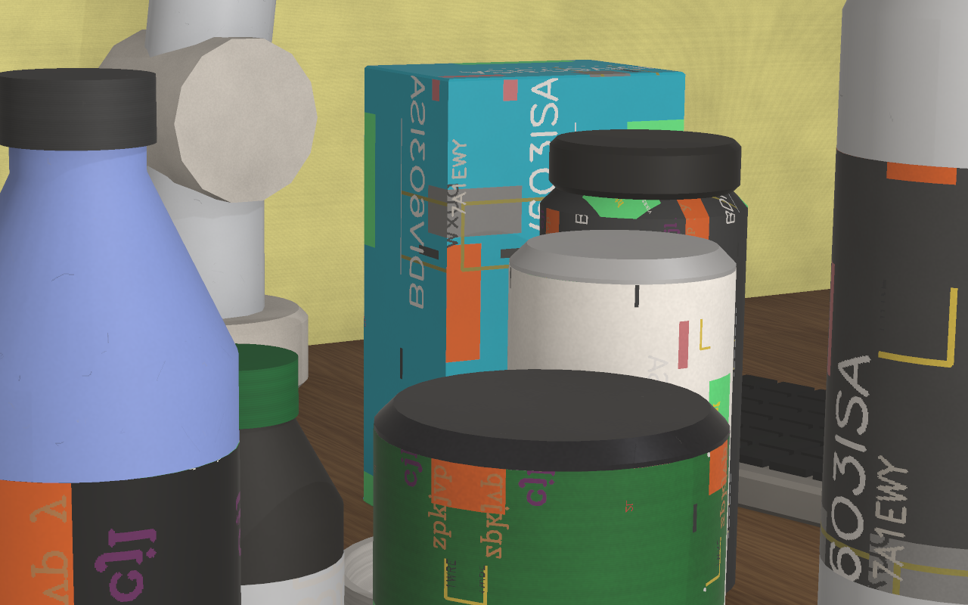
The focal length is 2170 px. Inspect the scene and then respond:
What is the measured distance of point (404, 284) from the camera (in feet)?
2.41

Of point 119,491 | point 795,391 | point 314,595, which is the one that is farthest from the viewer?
point 795,391

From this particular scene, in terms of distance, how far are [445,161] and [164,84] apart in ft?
0.78

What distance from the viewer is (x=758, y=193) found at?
1.19 meters

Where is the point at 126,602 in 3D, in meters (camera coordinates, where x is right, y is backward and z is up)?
(-0.066, -0.404, -0.056)

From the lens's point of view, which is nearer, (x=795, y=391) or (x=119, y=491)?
(x=119, y=491)

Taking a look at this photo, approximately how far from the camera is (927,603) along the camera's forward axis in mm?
549

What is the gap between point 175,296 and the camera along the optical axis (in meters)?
0.41

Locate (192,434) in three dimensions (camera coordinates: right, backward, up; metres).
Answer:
(-0.055, -0.407, -0.025)

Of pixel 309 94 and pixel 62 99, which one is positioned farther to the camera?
pixel 309 94

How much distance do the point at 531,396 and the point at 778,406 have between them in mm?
420

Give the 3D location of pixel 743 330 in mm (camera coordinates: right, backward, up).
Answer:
(78, -656, -8)

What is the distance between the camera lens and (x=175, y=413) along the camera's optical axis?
1.323ft

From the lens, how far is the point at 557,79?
2.348 ft

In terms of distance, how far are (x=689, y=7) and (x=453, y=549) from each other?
75.6 centimetres

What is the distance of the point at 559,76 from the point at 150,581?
0.35m

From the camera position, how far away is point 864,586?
22.07 inches

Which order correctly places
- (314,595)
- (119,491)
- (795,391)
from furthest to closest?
(795,391) → (314,595) → (119,491)

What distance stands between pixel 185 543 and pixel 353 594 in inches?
7.39

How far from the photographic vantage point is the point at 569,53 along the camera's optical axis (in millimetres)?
1108

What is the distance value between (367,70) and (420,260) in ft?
0.24

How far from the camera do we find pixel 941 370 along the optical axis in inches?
21.18

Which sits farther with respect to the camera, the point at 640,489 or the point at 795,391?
the point at 795,391
